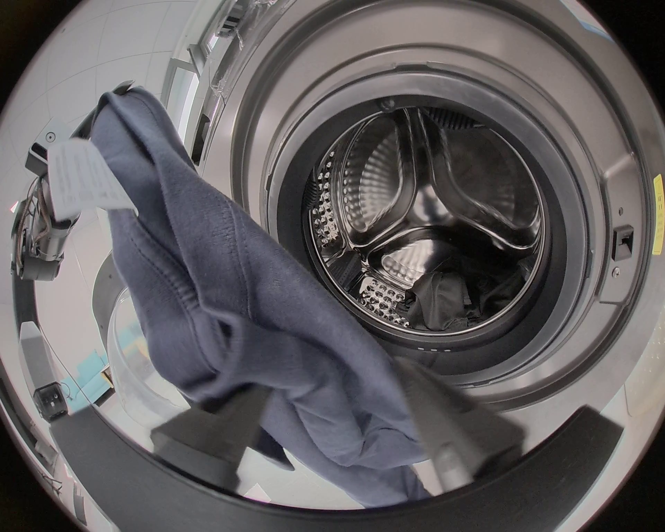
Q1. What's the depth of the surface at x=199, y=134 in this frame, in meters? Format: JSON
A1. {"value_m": 0.194}

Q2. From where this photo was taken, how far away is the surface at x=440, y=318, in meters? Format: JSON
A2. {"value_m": 0.251}

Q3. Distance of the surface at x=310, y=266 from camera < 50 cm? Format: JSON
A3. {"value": true}

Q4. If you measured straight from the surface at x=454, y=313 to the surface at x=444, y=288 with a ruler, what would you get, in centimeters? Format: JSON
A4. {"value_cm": 4.4}

